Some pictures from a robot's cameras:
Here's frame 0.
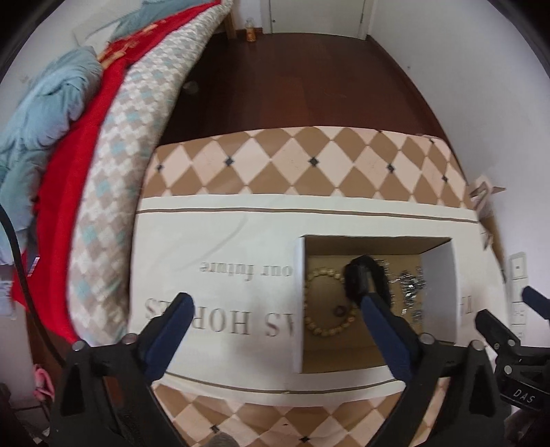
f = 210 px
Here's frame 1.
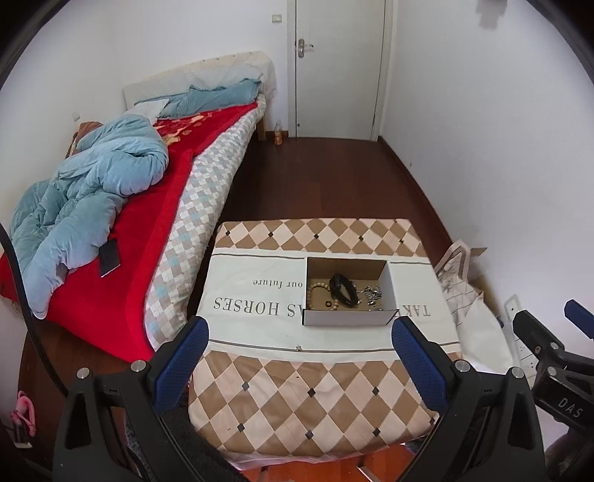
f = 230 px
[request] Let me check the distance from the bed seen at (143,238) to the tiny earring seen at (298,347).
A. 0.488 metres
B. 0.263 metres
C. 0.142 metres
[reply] A.
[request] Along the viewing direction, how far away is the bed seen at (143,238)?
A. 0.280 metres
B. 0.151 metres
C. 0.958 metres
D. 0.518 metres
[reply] D.
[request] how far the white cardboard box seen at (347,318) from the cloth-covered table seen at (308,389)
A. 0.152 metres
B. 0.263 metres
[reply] A.
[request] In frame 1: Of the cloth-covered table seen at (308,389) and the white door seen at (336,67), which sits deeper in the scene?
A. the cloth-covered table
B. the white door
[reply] B.
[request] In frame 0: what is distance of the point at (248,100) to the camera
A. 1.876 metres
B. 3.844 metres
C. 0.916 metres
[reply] C.
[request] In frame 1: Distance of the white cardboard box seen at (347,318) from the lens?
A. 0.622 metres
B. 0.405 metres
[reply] B.
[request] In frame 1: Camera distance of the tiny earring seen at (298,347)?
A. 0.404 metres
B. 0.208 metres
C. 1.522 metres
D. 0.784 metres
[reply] A.
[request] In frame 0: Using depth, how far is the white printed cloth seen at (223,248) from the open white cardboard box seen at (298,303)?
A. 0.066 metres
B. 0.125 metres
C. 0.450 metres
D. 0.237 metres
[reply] B.
